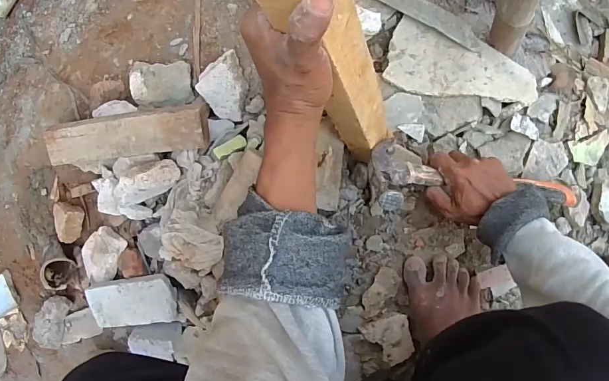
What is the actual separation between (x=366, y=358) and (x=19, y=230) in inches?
27.42

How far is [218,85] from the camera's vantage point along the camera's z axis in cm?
58.8

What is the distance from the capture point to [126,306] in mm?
607

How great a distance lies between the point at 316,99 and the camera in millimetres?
301

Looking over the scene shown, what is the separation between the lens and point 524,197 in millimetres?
431

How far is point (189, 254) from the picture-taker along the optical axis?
58.9 cm

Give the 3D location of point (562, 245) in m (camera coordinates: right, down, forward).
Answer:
(0.285, 0.058, 0.386)

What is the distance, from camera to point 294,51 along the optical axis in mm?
256

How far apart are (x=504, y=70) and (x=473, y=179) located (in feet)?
0.778

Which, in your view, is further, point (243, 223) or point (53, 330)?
point (53, 330)

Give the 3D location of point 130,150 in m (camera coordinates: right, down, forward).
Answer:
(-0.259, -0.062, 0.567)

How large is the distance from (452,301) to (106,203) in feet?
1.787

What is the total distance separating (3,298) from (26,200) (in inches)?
9.46

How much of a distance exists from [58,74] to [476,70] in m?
0.719

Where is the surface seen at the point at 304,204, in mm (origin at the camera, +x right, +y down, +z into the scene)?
(0, 10, 302)

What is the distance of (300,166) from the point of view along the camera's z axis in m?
0.304

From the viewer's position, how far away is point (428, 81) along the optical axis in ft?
1.878

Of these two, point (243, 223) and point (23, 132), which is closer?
point (243, 223)

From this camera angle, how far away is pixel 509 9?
0.459 m

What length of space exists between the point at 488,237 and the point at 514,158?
17.8cm
